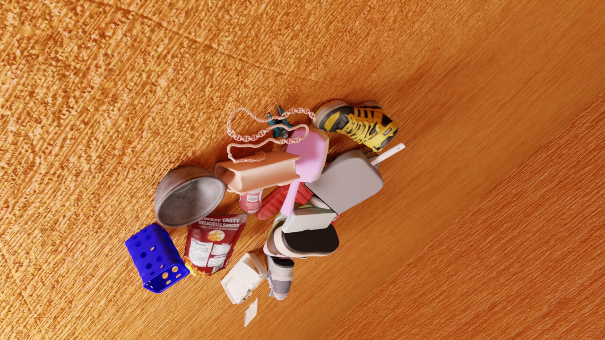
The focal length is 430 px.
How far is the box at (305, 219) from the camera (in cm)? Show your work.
Opposite edges: (285, 220), (336, 214)
Physical size parallel to the image plane ≈ 14.7 cm
Apparent size = sqrt((336 - 285)^2 + (220 - 214)^2) = 51 px
Depth = focal length * physical size / apparent size = 430 * 14.7 / 51 = 123.9 cm
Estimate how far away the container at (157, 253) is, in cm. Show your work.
Opposite edges: (139, 231), (170, 286)
Physical size parallel to the image plane ≈ 13.7 cm
Apparent size = sqrt((170 - 139)^2 + (286 - 231)^2) = 63 px
Depth = focal length * physical size / apparent size = 430 * 13.7 / 63 = 93.5 cm
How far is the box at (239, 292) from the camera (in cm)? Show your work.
Opposite edges: (249, 252), (244, 326)
Physical size parallel to the image plane ≈ 22.0 cm
Apparent size = sqrt((249 - 244)^2 + (326 - 252)^2) = 74 px
Depth = focal length * physical size / apparent size = 430 * 22.0 / 74 = 127.8 cm
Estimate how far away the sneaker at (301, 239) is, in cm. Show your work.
Opposite edges: (266, 242), (339, 241)
Physical size parallel to the image plane ≈ 22.1 cm
Apparent size = sqrt((339 - 266)^2 + (242 - 241)^2) = 73 px
Depth = focal length * physical size / apparent size = 430 * 22.1 / 73 = 130.2 cm
